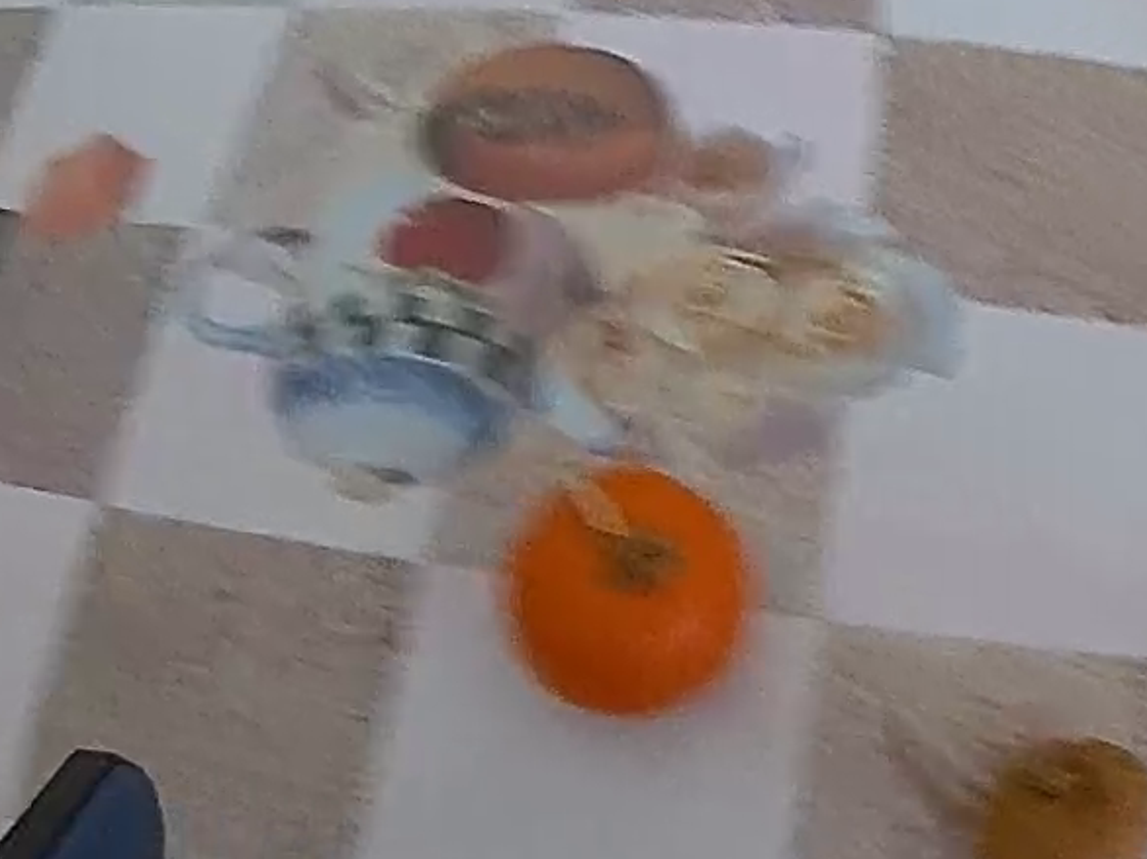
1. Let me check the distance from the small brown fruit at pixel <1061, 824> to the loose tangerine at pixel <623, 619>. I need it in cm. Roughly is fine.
Looks like 7 cm.
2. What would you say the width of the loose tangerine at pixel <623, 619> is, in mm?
About 37 mm, judging by the image.
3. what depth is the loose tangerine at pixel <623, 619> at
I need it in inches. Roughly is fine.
The camera is 6 in from the loose tangerine at pixel <623, 619>.
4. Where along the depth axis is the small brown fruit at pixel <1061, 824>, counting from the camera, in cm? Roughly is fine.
Its depth is about 15 cm.
